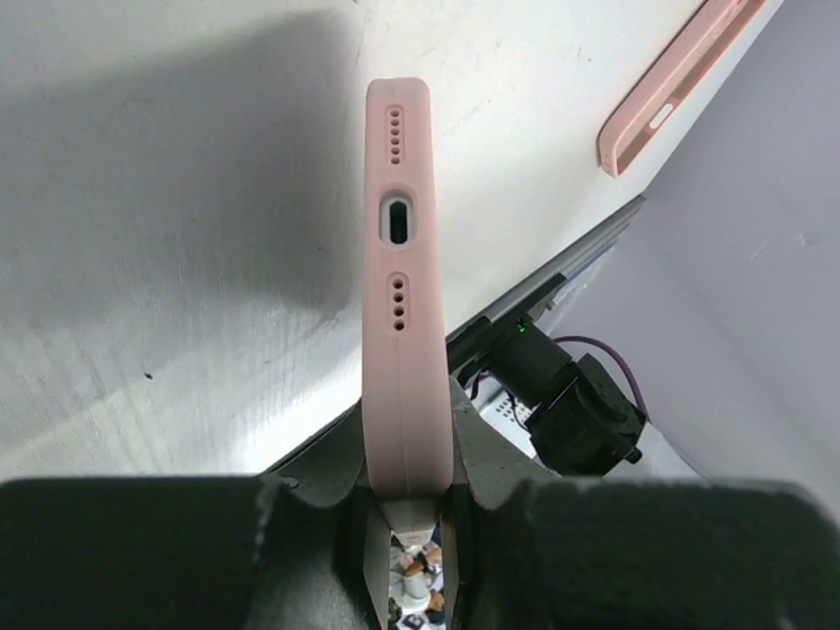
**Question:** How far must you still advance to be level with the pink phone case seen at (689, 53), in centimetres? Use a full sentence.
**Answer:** The approach-axis offset between the TCP and the pink phone case seen at (689, 53) is 20.4 centimetres.

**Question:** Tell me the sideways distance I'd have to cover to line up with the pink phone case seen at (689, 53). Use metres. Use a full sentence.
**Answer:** I need to move sideways to line up with the pink phone case seen at (689, 53), and the move is 0.145 metres to the right.

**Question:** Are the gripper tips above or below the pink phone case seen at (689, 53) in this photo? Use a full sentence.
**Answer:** The gripper tips appear below the pink phone case seen at (689, 53) in the photo.

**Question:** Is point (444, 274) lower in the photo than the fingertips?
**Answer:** No.

